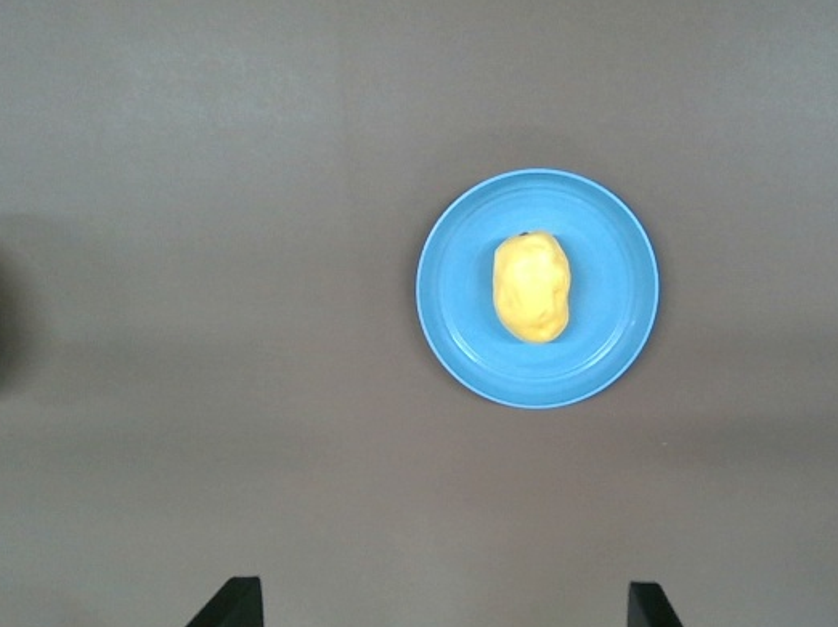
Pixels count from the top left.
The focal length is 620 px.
<question>Could you work out the full three-part move from my fingertips to the plate @ (614, 273), in m?</question>
<answer>right: 0.117, up: 0.097, forward: 0.372</answer>
